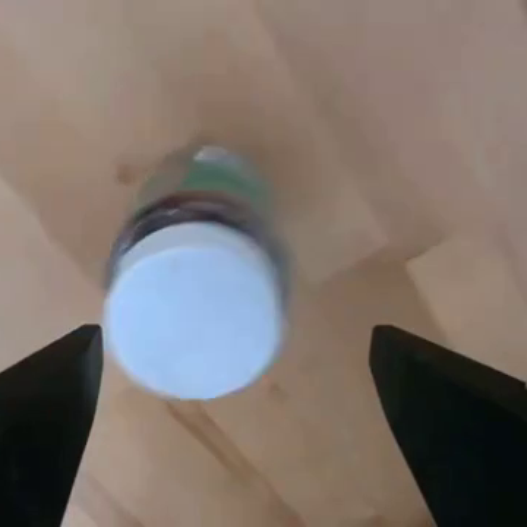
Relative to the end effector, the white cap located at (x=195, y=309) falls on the left.
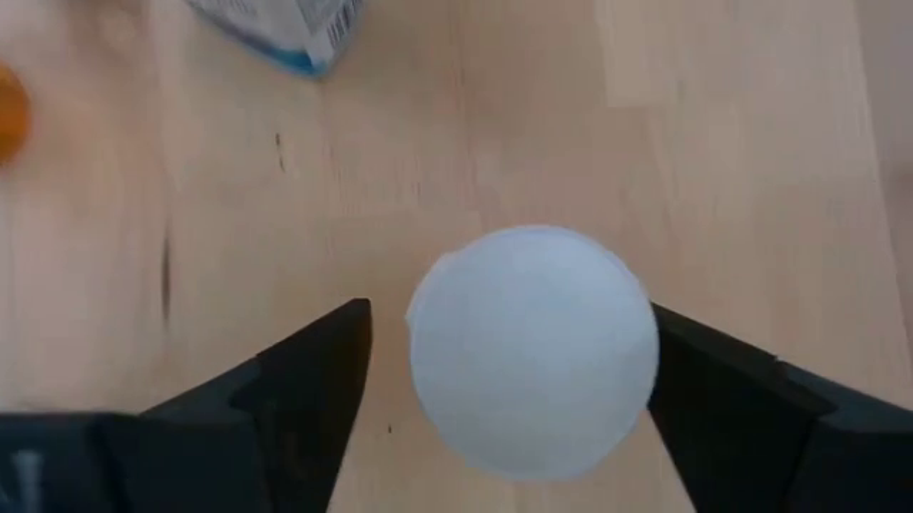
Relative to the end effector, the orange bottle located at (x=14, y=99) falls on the left.
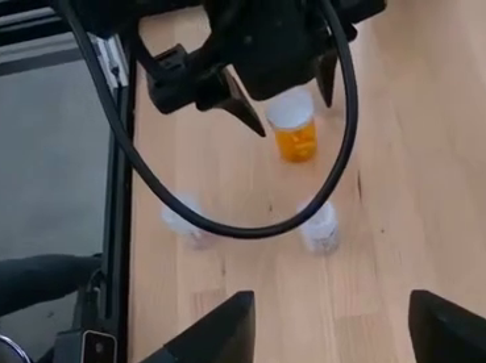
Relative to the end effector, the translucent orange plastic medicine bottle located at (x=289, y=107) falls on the left.
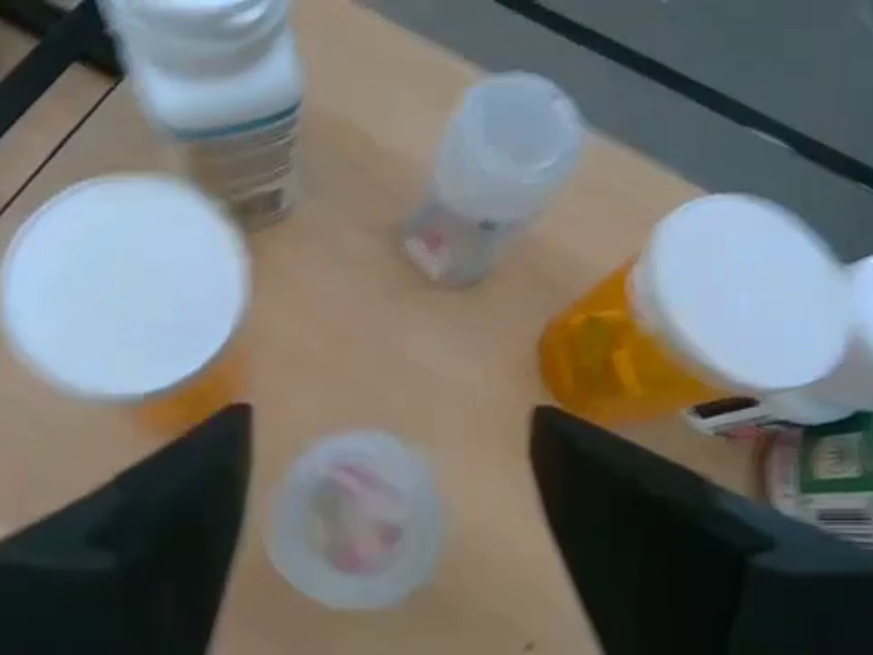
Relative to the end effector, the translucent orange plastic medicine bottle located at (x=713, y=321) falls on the right.
